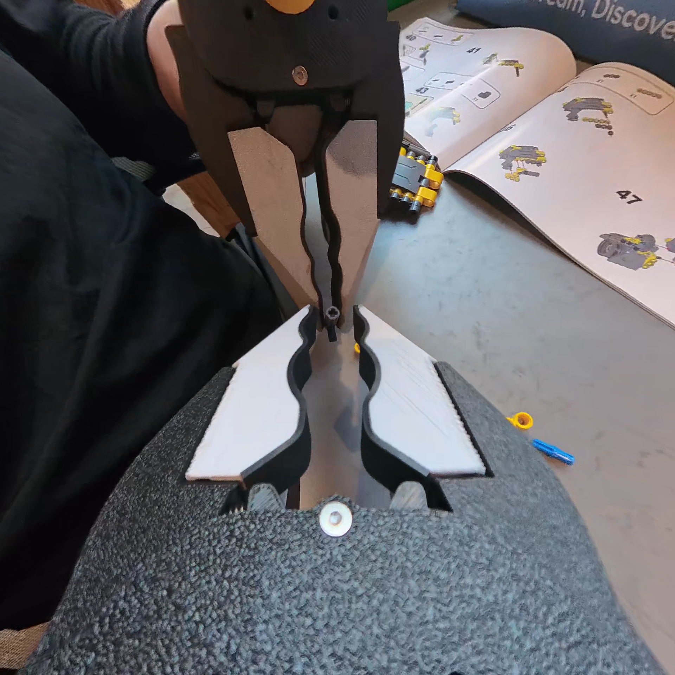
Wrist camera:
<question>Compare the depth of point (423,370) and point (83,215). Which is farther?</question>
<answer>Point (83,215).</answer>
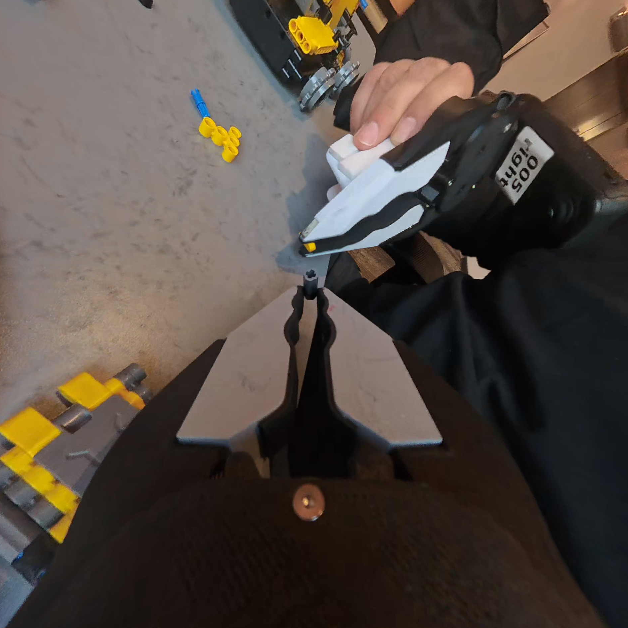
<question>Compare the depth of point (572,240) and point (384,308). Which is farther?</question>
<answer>Point (384,308).</answer>
